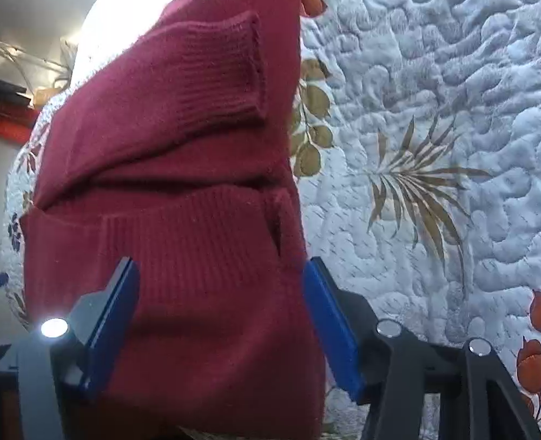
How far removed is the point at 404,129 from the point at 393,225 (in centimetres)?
7.6

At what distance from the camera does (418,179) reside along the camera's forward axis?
0.237 metres

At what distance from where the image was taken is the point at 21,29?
2016 millimetres

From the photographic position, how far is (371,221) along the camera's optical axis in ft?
0.856

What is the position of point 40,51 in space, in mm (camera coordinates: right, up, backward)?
(-2127, 1558, -2290)

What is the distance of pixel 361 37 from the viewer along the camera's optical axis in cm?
25.2

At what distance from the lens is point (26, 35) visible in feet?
6.876

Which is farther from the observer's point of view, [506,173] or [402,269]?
[402,269]

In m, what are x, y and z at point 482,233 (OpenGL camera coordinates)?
(0.140, -0.013, -0.188)

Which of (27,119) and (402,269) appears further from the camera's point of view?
(27,119)

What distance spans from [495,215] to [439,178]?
5.4 centimetres

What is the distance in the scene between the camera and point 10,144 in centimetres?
207.7

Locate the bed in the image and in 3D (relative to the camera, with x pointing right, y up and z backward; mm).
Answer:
(490,99), at (150, 73, -176)

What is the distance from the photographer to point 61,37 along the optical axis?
228.0 centimetres

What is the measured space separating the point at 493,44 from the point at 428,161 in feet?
0.332

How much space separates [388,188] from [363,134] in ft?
0.165

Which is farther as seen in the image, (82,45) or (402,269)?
(82,45)

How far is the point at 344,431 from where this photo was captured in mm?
271
